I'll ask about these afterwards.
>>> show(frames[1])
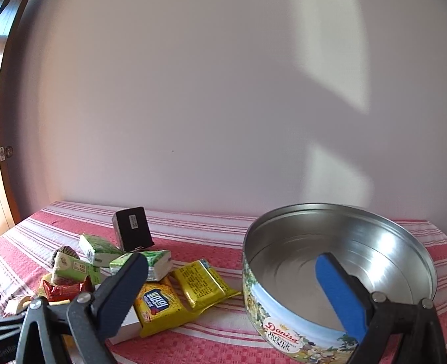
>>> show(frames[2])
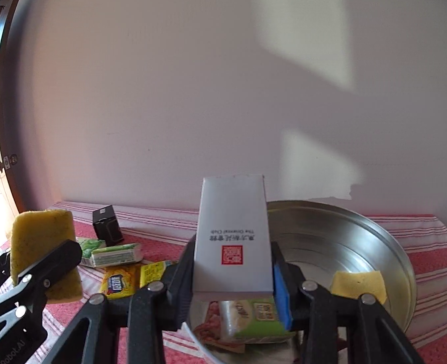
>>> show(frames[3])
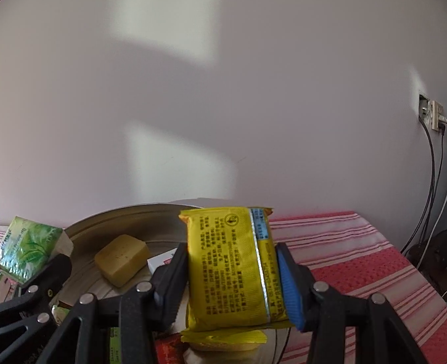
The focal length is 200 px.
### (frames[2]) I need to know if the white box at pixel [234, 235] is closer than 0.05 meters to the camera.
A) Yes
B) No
B) No

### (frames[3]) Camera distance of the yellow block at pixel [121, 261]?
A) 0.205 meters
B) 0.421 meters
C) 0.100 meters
A) 0.205 meters

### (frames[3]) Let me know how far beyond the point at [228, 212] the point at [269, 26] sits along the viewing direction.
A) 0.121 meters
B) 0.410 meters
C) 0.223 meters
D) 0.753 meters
A) 0.121 meters

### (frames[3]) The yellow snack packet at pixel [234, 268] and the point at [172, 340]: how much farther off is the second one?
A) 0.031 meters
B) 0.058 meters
A) 0.031 meters

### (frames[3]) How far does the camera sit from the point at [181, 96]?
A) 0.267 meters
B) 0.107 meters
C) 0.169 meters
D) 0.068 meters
A) 0.267 meters

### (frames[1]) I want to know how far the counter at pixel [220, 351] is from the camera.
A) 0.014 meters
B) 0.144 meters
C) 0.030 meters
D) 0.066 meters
B) 0.144 meters

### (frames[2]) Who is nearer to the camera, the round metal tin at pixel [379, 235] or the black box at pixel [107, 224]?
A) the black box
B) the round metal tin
B) the round metal tin

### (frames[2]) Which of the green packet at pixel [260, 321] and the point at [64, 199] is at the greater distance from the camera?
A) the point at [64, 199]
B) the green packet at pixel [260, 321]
A) the point at [64, 199]

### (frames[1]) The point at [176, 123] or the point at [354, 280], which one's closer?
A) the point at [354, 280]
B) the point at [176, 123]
A) the point at [354, 280]

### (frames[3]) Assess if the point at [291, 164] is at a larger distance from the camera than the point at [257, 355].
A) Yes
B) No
A) Yes

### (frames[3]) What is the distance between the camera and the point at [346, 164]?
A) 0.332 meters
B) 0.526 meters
A) 0.332 meters

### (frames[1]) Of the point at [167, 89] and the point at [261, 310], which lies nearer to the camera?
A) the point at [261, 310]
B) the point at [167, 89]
A) the point at [261, 310]

